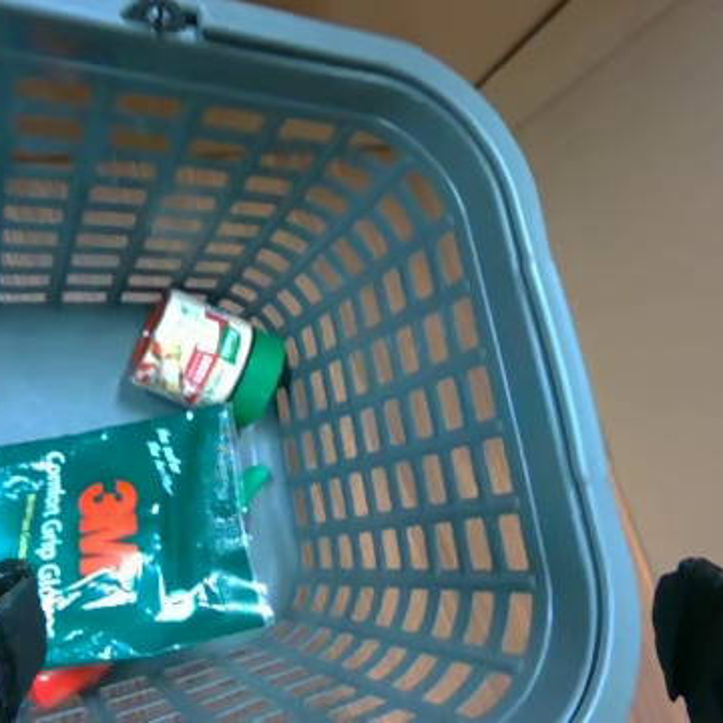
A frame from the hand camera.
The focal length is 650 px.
Rotate the picture 90 degrees clockwise: which edge, bottom or top, is the small jar @ (203, 360) now closer to?
Top.

Which edge of the photo, right or left, is the grey basket @ (559, 402) farther from?
Left.

Suppose the planner mirrors the frame horizontally. Which side, right or left, holds the small jar @ (203, 360)?
Right.

